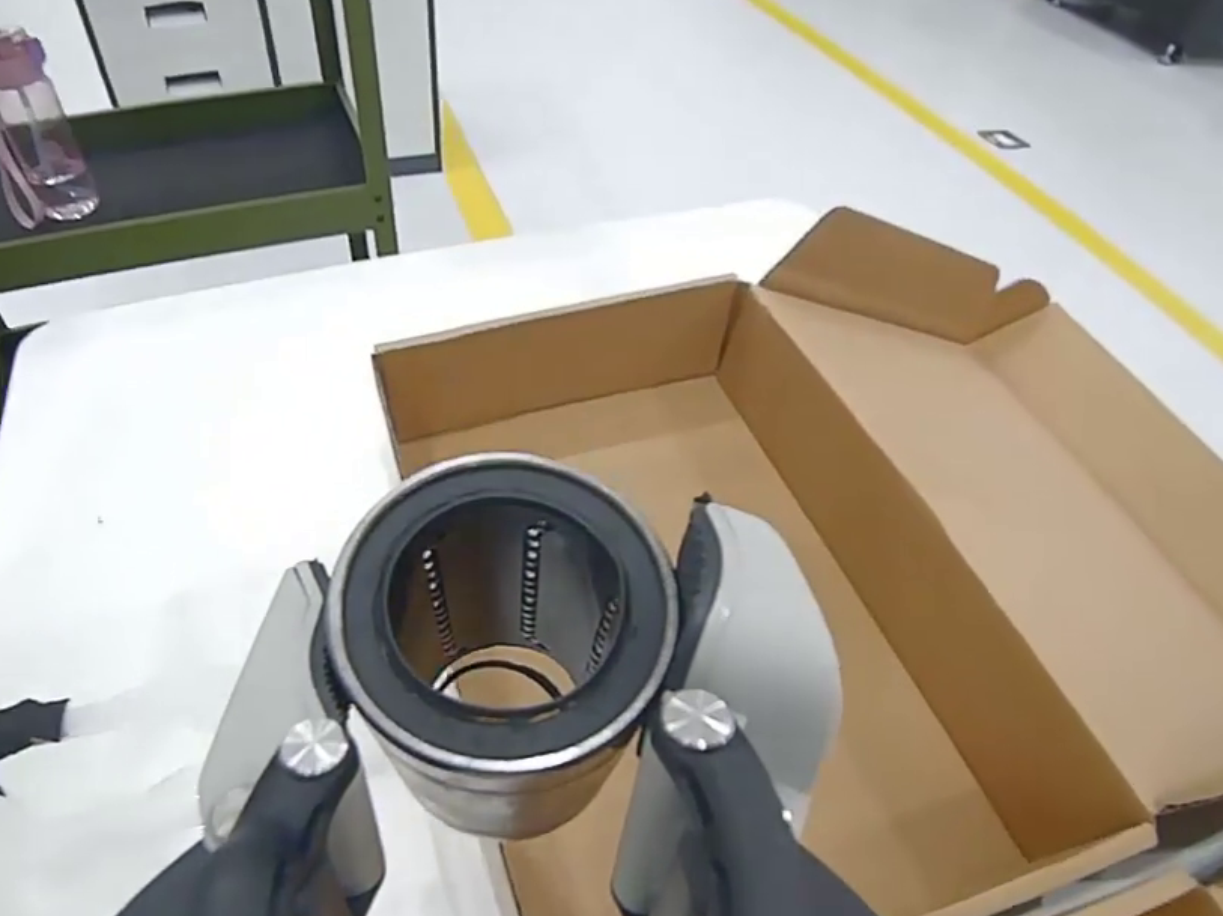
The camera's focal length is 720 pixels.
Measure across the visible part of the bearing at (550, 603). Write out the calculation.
True span: about 5.0 cm
Edge pixels: (379, 735), (646, 529)
Span in pixels = sqrt((646 - 379)^2 + (735 - 529)^2) = 337 px
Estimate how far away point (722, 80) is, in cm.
197.7
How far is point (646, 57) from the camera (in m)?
2.066
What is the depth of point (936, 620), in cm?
30.3
